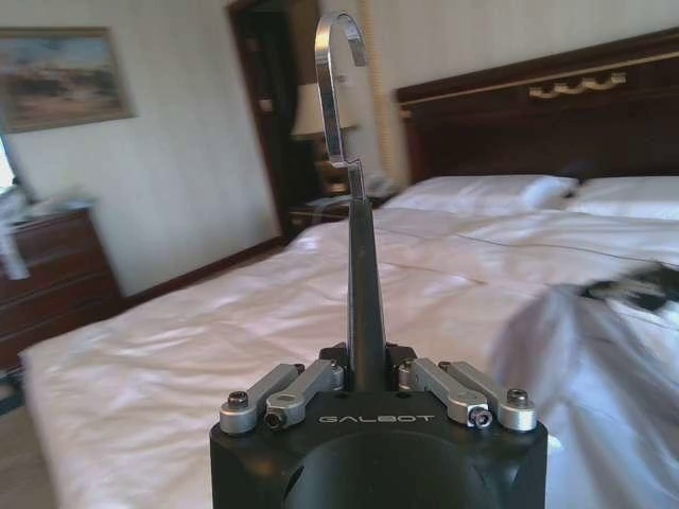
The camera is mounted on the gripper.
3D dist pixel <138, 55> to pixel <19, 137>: 1.02 m
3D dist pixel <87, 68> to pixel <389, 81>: 2.13 m
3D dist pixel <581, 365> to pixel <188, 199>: 3.44 m
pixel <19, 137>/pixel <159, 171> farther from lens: pixel <159, 171>
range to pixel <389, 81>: 2.54 m
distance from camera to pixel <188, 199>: 3.53 m
